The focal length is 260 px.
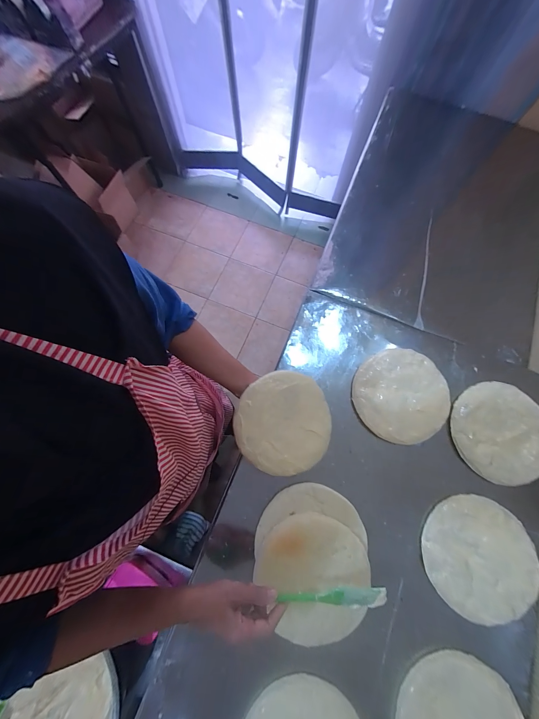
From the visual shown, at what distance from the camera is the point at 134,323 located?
24.0cm

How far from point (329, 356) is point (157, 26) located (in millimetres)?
1873

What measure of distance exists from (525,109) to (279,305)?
118.3 centimetres

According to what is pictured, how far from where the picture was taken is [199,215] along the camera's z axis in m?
1.687

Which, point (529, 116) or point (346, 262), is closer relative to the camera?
point (346, 262)

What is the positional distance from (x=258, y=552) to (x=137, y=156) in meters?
2.081

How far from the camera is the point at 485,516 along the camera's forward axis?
19.34 inches

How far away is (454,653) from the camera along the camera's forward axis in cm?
44.7

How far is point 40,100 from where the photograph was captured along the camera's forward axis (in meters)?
0.902

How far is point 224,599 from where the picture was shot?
360 millimetres

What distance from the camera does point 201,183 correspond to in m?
1.794

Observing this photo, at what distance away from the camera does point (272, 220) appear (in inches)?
67.30

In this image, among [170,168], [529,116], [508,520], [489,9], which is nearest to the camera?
[508,520]

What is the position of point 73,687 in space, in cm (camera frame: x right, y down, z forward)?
(-43.6, 72.9, 57.1)

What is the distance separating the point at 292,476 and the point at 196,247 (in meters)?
1.525

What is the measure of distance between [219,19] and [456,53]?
1.758 m

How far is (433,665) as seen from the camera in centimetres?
44.0

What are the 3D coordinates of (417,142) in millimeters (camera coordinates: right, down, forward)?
(513, -754, 891)

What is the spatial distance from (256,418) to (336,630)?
37.3 cm

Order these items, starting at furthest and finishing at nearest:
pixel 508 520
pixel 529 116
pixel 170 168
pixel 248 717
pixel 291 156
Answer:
pixel 170 168 > pixel 291 156 > pixel 529 116 > pixel 508 520 > pixel 248 717

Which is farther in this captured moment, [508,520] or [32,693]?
[32,693]

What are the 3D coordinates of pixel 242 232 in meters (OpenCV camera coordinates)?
(-0.178, -0.826, 1.665)

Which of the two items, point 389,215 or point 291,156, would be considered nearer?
point 389,215
